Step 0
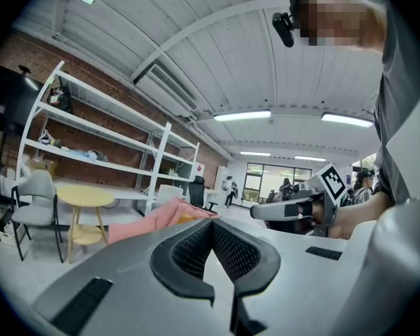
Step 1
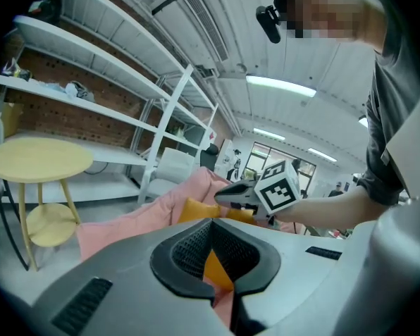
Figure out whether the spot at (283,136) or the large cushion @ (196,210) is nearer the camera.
large cushion @ (196,210)
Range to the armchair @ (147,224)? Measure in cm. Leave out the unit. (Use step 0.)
82
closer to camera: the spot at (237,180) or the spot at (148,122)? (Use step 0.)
spot at (148,122)
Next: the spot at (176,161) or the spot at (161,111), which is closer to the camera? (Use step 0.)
spot at (161,111)
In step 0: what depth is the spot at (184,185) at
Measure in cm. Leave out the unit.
269
